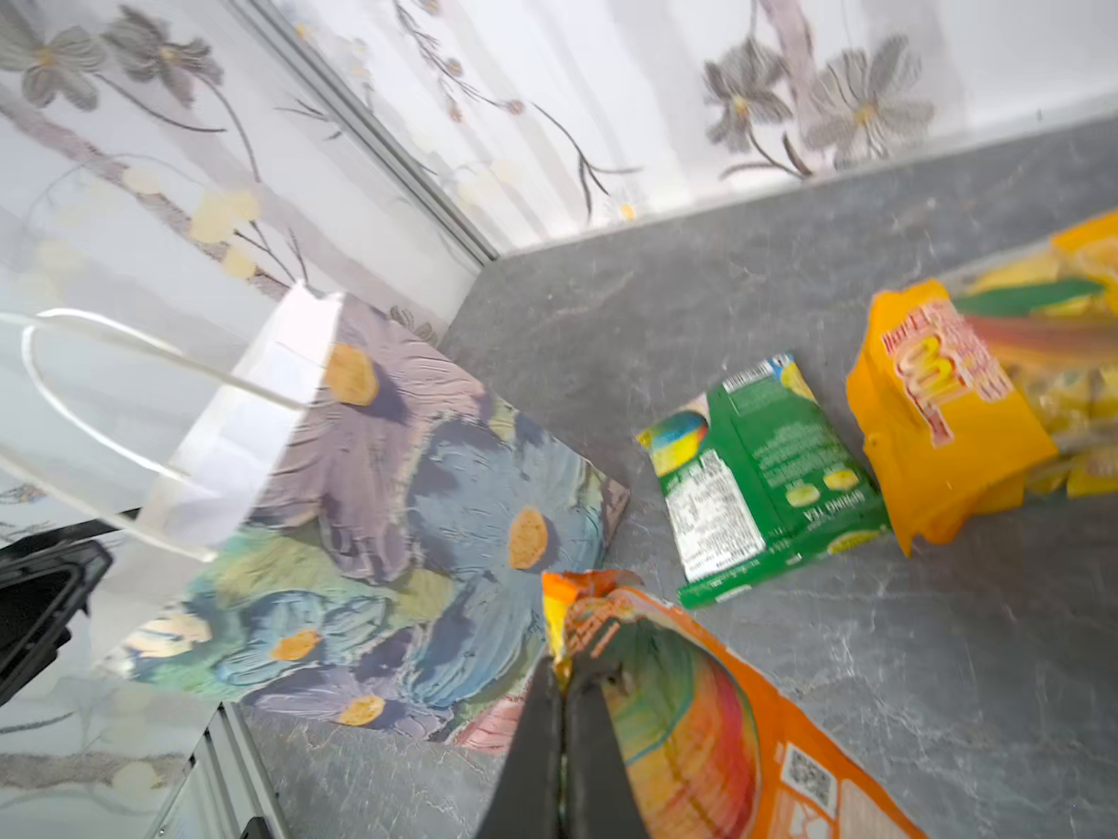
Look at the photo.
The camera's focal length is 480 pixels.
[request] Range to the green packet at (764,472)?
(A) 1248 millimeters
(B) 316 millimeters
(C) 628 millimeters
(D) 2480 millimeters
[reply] B
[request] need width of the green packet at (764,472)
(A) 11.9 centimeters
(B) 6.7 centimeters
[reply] A
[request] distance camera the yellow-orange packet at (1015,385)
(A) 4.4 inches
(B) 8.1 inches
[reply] B
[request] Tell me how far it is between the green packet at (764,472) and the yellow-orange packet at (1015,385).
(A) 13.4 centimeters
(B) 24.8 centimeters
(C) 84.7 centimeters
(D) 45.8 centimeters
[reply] A
